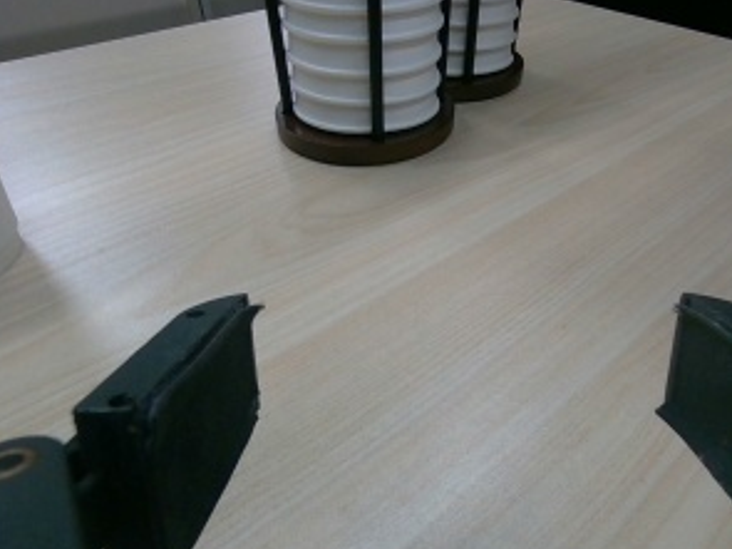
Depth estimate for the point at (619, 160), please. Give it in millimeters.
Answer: 287 millimeters.
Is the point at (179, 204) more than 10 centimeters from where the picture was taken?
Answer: Yes.
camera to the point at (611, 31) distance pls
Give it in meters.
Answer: 0.47 meters.
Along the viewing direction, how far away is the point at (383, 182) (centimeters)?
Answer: 28 centimeters.
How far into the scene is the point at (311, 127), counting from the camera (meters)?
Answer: 0.30 meters.
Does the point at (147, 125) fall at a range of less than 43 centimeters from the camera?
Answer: Yes.
